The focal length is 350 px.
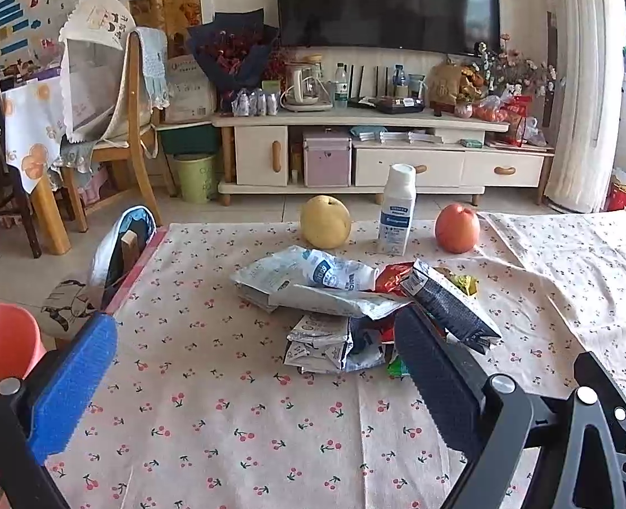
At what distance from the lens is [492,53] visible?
4.780 ft

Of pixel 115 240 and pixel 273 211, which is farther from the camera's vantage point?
pixel 273 211

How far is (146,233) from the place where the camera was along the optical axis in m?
0.687

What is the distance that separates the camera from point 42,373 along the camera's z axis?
0.065m

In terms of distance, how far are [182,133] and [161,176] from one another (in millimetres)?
332

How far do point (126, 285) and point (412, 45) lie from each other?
5.585 feet

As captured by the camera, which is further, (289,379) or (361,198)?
(361,198)

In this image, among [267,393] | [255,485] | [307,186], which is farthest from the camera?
[307,186]

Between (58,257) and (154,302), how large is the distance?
1232mm

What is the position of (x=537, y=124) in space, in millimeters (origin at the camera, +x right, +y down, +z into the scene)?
(1309, -664, 1562)

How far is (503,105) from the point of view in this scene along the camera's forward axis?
4.871 feet

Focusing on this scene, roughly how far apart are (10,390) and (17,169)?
4.824 feet

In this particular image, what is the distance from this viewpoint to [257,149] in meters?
1.504

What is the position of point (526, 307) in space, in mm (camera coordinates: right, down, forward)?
(307, 83, 423)

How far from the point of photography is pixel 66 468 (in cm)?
21.4

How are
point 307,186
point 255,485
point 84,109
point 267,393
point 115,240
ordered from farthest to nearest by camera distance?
1. point 307,186
2. point 84,109
3. point 115,240
4. point 267,393
5. point 255,485

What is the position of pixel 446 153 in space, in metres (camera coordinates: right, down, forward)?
(0.655, -0.459, 1.520)

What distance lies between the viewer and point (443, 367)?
0.086m

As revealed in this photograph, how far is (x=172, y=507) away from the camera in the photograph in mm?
212

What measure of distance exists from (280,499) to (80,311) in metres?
0.645

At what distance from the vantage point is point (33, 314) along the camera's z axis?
95.9 centimetres

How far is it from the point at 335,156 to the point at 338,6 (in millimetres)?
762

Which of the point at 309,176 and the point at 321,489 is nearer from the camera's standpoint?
the point at 321,489
